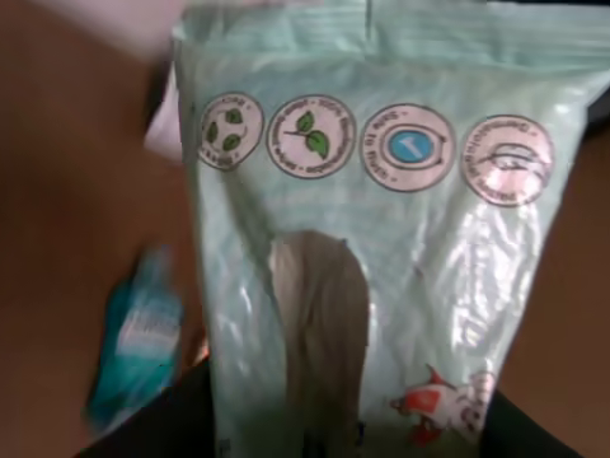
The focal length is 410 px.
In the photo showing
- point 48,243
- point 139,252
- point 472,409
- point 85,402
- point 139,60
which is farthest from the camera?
point 139,60

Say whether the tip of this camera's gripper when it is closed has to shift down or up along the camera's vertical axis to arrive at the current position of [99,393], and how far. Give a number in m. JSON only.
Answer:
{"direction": "down", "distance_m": 0.126}

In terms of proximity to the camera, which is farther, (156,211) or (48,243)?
(156,211)

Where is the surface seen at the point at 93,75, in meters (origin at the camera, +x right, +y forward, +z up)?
(-0.283, 0.566, 0.206)

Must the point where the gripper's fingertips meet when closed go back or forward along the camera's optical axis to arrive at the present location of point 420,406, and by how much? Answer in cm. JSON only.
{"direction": "back", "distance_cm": 3.3}

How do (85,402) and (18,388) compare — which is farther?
(85,402)

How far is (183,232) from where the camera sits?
0.570 metres

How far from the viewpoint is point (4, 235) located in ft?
1.336

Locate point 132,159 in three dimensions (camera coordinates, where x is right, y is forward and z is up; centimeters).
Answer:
(-22.7, 55.7, 9.2)

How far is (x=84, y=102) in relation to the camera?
537 mm

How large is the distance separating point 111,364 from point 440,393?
1.414 ft

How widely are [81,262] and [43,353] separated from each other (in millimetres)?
99

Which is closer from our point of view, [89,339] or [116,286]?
[89,339]

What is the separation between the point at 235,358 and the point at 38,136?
51.2cm

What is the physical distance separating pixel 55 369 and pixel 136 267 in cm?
13.9

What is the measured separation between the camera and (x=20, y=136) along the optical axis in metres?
0.459

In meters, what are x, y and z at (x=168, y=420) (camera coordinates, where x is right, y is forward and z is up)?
(-0.021, 0.065, -0.030)

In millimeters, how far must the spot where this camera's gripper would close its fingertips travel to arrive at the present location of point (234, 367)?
33

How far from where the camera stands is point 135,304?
1.500ft

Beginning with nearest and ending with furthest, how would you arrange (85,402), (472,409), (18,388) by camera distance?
(472,409) < (18,388) < (85,402)

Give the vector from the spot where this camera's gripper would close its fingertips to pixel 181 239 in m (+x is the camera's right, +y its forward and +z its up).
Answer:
(-0.168, 0.465, 0.019)

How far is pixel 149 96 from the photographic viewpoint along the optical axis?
62.7 centimetres

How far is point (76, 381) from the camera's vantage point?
0.400 metres

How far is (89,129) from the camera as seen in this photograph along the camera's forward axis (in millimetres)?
527

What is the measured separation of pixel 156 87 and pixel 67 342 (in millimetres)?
403

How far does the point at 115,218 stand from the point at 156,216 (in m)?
0.057

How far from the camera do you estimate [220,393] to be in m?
0.069
